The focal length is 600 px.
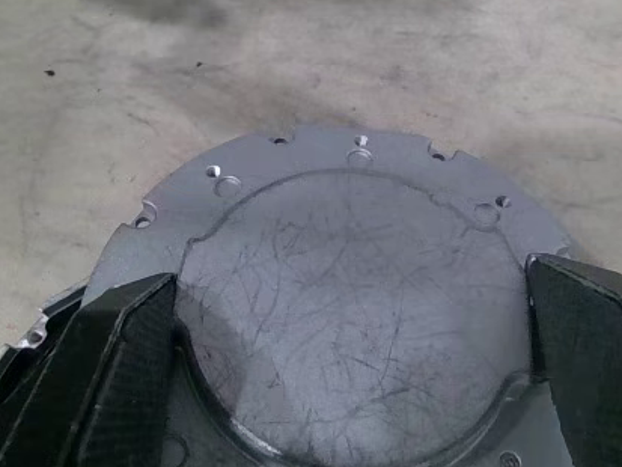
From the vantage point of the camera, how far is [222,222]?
0.362ft

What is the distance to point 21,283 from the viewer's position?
0.146 meters

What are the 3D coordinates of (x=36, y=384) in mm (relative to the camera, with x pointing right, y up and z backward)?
(-31, -17, -65)

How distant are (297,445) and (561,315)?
4.5 cm

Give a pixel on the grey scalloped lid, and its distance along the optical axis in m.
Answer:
(353, 302), 0.101 m

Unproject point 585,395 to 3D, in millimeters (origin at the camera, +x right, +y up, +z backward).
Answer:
(38, -23, -82)

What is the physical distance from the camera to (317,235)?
0.108 metres

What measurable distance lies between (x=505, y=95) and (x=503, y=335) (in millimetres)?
86

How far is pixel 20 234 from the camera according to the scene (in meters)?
0.153

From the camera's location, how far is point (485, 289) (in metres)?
0.103

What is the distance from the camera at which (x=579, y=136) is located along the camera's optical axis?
6.05 inches

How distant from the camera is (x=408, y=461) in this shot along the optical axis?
0.089 meters

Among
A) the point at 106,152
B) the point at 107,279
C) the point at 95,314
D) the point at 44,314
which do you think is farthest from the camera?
the point at 106,152

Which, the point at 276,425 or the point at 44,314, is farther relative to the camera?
the point at 44,314

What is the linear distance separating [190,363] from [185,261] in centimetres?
1.9

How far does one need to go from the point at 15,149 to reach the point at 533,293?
143 millimetres

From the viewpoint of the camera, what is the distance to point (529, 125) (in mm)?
156

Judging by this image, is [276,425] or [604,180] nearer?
[276,425]
